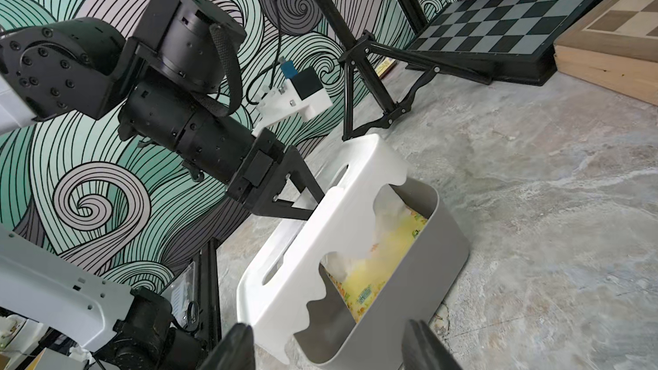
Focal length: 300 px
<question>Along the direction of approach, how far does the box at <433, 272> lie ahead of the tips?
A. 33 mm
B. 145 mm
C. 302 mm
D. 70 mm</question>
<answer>B.</answer>
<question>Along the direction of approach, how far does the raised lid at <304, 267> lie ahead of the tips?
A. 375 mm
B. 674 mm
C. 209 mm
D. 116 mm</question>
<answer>D.</answer>
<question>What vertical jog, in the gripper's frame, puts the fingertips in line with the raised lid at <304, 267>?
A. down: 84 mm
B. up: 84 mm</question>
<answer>A.</answer>
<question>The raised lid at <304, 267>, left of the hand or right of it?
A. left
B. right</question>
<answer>A.</answer>
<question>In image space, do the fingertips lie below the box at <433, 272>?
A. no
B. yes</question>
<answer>B.</answer>
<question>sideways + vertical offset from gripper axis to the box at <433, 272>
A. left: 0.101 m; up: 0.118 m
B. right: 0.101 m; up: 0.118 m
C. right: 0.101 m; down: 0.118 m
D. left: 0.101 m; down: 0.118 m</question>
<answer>C.</answer>
